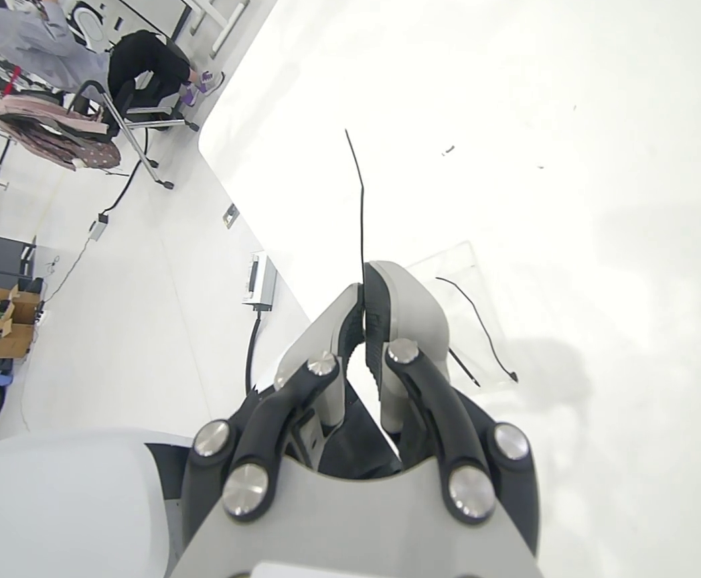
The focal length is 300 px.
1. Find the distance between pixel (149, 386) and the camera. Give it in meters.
1.859 meters
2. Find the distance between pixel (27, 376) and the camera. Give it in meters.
3.412 meters
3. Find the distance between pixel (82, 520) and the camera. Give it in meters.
0.254 meters
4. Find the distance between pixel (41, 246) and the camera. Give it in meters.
4.129 meters
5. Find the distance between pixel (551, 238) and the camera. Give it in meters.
0.198 meters
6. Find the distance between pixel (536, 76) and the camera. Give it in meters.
0.222 meters
